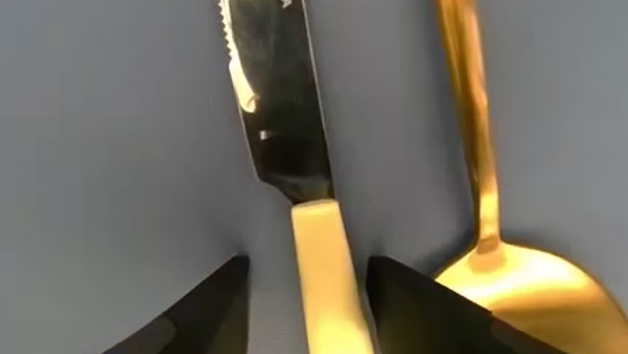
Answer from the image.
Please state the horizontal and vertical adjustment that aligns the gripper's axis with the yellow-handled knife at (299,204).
0.3 centimetres to the left, 1.6 centimetres up
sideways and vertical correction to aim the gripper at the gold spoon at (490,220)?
4.1 centimetres to the right, 1.4 centimetres up
